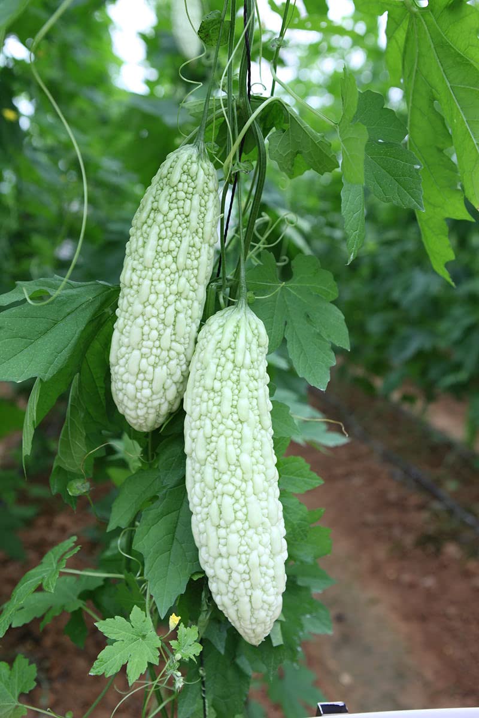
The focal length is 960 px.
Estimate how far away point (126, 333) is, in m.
0.73
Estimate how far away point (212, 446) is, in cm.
69.2
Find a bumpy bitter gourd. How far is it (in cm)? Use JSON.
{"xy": [236, 471], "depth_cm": 68.8}
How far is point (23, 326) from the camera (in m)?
0.77
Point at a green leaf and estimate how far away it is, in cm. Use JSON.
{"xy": [352, 167], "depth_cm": 70.3}
